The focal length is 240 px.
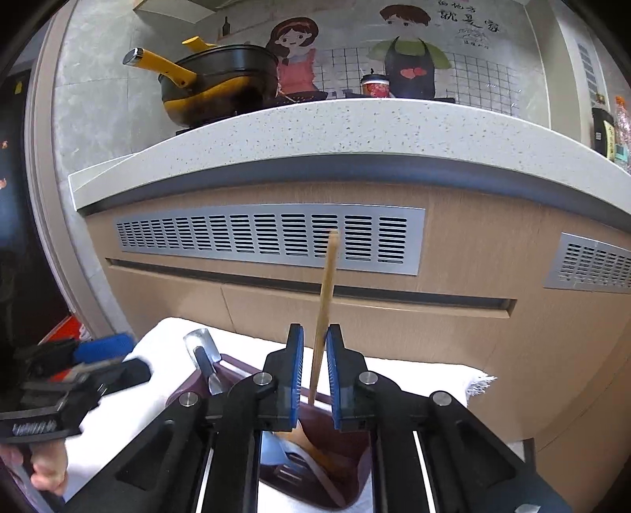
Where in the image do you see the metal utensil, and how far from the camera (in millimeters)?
(203, 347), 223 millimeters

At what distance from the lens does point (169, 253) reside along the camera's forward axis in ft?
1.216

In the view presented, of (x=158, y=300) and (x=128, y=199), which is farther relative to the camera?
(x=158, y=300)

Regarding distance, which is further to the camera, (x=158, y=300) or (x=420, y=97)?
(x=420, y=97)

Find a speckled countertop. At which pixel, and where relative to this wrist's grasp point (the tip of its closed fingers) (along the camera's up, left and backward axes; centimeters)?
(316,126), offset (16.5, -0.1, -6.6)

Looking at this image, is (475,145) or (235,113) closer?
(475,145)

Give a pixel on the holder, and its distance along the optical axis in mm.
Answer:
[347, 442], 179 mm

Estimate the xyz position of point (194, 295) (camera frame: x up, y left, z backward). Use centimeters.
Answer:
(-5.1, 22.1, -40.7)

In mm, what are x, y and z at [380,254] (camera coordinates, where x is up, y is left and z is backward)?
(15, -74, -265)

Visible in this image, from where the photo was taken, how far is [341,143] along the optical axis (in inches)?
7.76

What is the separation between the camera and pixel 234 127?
0.704 ft

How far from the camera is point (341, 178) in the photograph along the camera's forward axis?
238 millimetres

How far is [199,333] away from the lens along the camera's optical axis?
23.3 cm

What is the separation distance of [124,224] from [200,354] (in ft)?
1.198

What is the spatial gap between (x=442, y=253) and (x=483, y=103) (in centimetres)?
69.0

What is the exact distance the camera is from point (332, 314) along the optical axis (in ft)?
1.080

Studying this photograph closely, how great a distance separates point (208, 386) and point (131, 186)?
1.075ft

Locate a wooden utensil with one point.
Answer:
[327, 284]

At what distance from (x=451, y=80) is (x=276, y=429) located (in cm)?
88.4

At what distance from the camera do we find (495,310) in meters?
0.258

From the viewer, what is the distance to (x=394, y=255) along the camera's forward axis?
0.260m

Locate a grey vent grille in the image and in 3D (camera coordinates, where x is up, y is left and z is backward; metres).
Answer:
[268,237], at (0.038, 0.057, -0.297)
